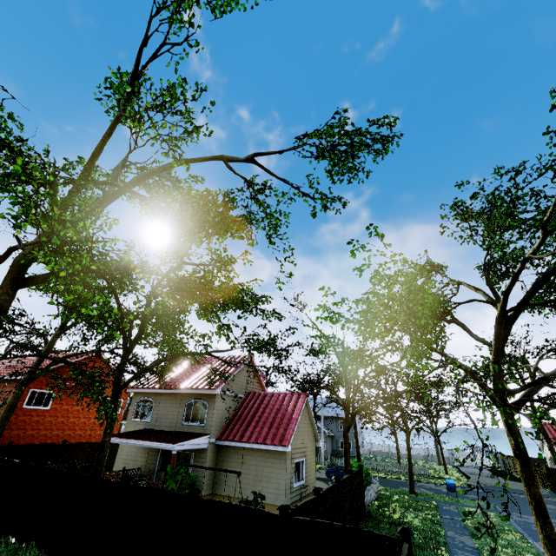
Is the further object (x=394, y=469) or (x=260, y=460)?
(x=394, y=469)

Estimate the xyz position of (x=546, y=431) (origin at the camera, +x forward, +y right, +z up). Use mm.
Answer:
(33312, 32115, -18374)

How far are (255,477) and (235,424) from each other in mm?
3555

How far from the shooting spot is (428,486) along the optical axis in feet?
90.8

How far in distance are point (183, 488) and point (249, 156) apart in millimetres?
18851

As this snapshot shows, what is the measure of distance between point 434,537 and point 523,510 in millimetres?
13644

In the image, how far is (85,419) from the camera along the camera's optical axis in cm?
2633

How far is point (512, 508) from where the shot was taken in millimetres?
21203

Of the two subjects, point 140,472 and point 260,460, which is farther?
point 140,472

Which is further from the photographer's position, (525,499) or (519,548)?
(525,499)

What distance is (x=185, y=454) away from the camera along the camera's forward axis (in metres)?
26.3

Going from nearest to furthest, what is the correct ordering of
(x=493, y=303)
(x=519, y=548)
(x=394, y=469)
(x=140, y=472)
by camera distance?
(x=493, y=303) → (x=519, y=548) → (x=140, y=472) → (x=394, y=469)

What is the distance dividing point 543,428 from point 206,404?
133ft

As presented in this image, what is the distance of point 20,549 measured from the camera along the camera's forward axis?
9969mm

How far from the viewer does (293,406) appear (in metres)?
19.8

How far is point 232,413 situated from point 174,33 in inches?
897

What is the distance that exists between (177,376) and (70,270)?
48.3 ft

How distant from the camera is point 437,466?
4284 cm

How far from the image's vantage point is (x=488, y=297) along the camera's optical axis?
11133 millimetres

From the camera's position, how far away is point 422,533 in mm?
14203

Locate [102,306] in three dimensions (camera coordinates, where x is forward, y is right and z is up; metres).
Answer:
(9.91, -6.24, -1.01)

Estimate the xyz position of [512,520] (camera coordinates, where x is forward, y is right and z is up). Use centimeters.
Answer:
(1811, 1525, -1582)

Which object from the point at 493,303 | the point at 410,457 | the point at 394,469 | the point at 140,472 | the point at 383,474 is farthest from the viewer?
the point at 394,469
